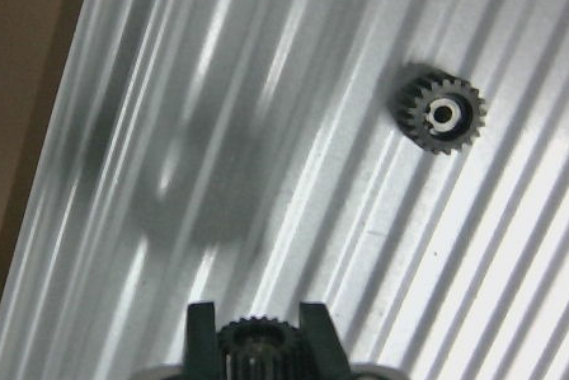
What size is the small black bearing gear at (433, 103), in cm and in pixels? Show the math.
Actual span ≈ 2.2 cm
Opposite edges: (411, 81), (470, 141)
Span in the image = √((470 − 411)² + (141 − 81)²) = 84 px
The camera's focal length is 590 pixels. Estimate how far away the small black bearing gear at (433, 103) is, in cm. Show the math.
Distance = focal length × actual span / span in the image = 590 × 2.2 / 84 = 15.5 cm
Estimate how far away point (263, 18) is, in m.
0.17
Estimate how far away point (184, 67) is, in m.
0.17
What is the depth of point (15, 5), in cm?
16.8
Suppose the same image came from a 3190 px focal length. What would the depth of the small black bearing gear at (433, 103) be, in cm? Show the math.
Distance = focal length × actual span / span in the image = 3190 × 2.2 / 84 = 83.5 cm
